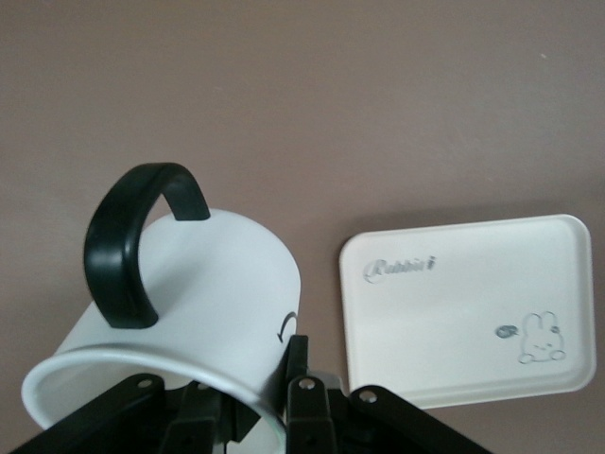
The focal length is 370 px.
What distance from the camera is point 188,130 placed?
422mm

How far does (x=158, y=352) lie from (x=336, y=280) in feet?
1.110

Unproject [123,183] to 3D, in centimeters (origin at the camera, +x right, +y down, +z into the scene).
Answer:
(-5.8, -1.5, 11.5)

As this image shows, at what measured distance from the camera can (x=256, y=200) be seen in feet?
1.409

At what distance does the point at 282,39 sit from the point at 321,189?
0.588 feet

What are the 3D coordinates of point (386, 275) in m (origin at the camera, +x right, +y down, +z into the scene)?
(0.096, 0.053, 0.438)

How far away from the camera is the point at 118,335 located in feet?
0.378

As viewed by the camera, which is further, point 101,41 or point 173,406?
point 101,41

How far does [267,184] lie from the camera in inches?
16.90

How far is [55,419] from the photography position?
14.4 centimetres

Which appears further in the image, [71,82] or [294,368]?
[71,82]

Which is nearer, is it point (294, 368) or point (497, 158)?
point (294, 368)

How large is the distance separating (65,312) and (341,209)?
346mm

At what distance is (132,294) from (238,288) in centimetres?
4.2

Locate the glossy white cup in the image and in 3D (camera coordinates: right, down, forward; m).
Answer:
[190, 303], at (-0.040, 0.025, 0.127)

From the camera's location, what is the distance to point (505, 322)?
449 millimetres

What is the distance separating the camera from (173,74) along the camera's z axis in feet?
1.369

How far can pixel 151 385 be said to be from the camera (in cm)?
11.3
